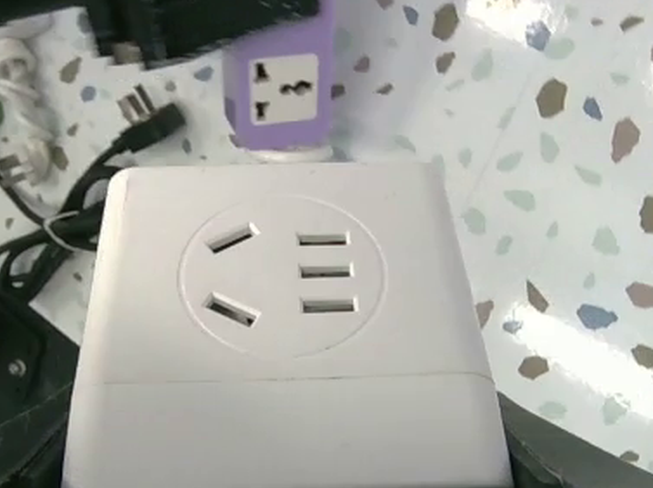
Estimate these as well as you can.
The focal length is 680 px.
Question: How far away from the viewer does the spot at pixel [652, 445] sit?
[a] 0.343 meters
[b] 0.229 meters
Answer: a

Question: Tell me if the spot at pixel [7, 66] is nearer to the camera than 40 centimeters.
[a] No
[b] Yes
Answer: a

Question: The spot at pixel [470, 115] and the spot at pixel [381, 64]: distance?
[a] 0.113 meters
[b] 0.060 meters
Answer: b

